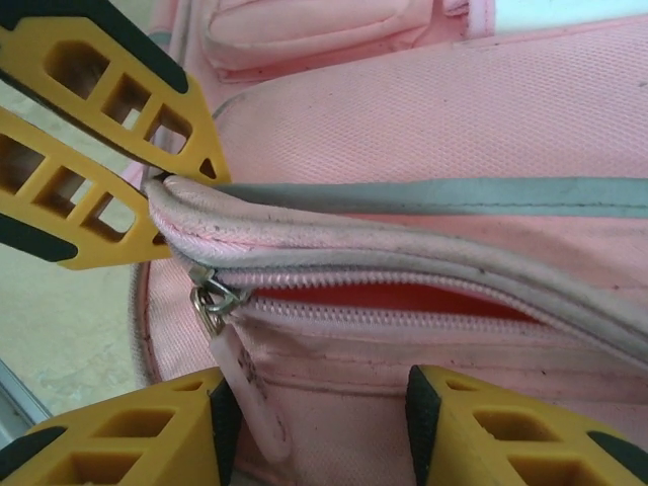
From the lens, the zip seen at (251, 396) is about 8.3 cm away.
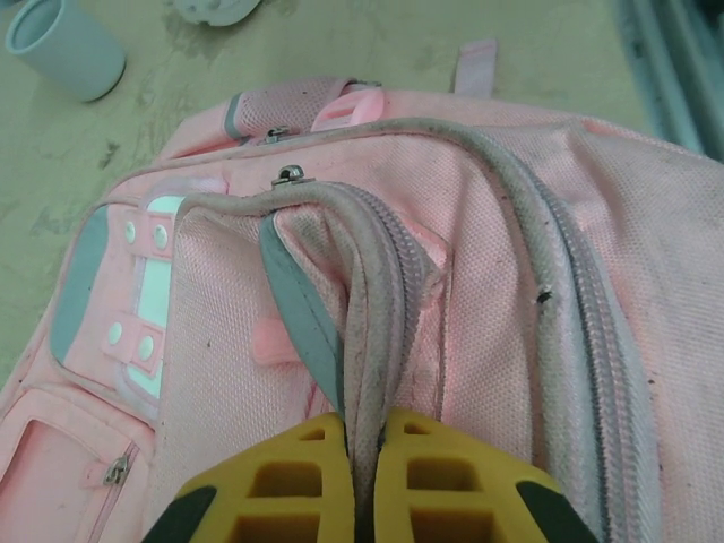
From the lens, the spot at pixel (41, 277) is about 40.2 cm away.
